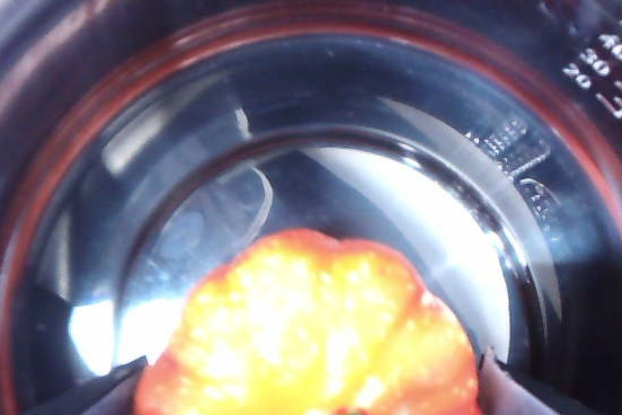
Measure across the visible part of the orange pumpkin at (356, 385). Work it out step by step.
Actual span ≈ 6.9 cm
Edge pixels: (139, 385), (477, 385)
Apparent span = 477 - 139 = 338 px
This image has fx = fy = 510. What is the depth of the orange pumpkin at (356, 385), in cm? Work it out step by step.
Distance = focal length · actual span / apparent span = 510 · 6.9 / 338 = 10.4 cm
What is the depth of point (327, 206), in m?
0.180
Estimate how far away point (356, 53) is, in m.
0.149
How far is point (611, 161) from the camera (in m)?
0.138
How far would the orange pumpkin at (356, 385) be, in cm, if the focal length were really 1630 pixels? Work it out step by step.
Distance = focal length · actual span / apparent span = 1630 · 6.9 / 338 = 33.3 cm
